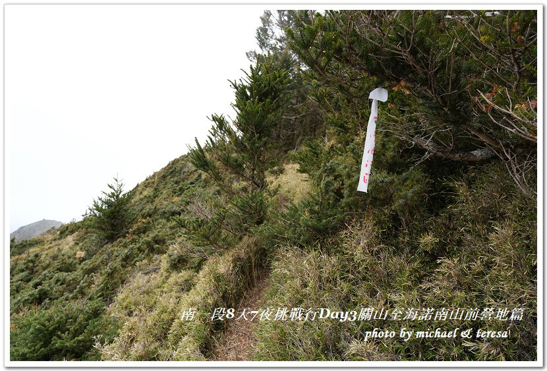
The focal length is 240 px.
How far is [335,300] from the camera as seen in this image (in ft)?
8.98

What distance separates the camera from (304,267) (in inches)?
128

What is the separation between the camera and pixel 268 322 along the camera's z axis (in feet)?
9.73

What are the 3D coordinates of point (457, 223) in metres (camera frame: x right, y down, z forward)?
(2.13, 0.44, 2.81)

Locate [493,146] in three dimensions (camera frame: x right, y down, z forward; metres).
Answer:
(2.28, -0.40, 2.51)

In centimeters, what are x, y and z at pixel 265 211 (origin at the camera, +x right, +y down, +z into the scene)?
(-15, 53, 492)

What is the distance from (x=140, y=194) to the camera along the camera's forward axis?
15.2 metres

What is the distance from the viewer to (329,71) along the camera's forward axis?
250cm

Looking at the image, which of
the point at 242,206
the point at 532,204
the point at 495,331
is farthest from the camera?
the point at 242,206

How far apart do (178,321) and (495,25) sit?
17.8 feet

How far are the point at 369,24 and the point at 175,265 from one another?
6.63 meters

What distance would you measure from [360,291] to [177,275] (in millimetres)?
4642

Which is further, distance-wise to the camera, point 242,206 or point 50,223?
point 50,223

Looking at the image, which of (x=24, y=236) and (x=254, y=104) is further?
(x=24, y=236)

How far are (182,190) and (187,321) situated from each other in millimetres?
9551

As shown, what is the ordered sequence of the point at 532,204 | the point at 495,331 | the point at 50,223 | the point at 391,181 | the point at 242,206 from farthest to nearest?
1. the point at 50,223
2. the point at 242,206
3. the point at 391,181
4. the point at 532,204
5. the point at 495,331

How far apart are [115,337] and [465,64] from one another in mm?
6368

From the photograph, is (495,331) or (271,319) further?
(271,319)

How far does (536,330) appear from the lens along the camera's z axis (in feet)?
6.45

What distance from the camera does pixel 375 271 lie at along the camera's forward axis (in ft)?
9.26

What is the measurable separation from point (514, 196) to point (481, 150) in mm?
592

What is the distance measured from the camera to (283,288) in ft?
11.0

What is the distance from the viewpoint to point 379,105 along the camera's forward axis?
317 centimetres
